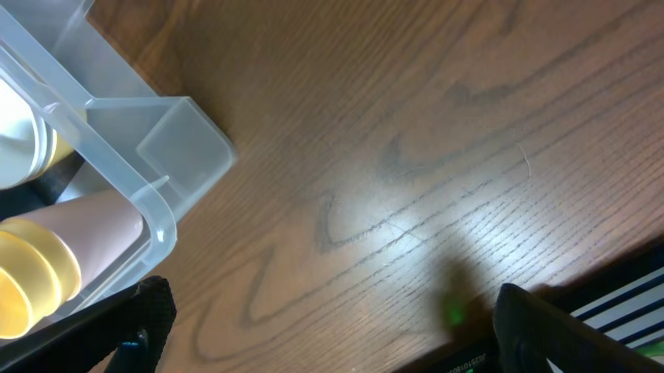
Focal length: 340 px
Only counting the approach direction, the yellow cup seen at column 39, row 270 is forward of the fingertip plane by 9.7 cm.
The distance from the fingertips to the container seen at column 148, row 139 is 27.2 cm.
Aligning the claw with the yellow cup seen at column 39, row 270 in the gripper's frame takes 18.5 cm left and 6.7 cm down.
